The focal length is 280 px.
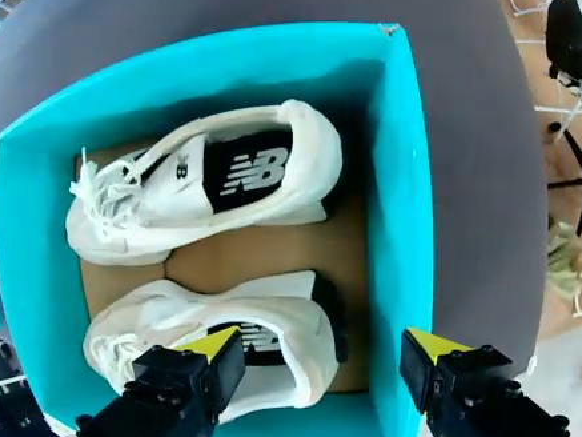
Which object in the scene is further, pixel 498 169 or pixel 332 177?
pixel 498 169

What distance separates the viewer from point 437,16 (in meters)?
0.246

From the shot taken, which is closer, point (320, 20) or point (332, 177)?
point (332, 177)

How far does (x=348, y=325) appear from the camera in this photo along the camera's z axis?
25.8 centimetres

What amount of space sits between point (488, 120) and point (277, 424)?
38.6 centimetres

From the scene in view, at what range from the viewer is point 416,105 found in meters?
0.120

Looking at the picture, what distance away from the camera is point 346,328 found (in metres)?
0.257

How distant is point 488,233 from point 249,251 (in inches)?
9.86

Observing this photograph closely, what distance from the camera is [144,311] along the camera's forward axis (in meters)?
0.199

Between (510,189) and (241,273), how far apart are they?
12.01 inches

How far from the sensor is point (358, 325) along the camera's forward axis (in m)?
0.257

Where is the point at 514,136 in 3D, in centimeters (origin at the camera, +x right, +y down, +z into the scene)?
(25.5, -9.9, 24.1)

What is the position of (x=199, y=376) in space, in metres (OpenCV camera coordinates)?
(-0.028, 0.045, 0.070)

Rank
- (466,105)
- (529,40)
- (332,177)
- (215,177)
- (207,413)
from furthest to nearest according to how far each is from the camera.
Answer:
(529,40) > (466,105) > (215,177) > (332,177) > (207,413)

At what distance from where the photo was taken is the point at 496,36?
0.779 feet

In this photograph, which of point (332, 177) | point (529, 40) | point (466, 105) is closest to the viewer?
point (332, 177)

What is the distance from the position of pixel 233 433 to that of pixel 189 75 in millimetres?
290

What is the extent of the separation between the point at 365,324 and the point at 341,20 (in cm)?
33.0

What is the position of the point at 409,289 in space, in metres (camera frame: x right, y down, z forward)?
(0.063, 0.038, 0.138)

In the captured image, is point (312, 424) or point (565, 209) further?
point (565, 209)

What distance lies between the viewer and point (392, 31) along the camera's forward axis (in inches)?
4.66

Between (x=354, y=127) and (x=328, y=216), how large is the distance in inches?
3.52

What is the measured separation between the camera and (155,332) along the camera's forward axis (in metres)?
0.171
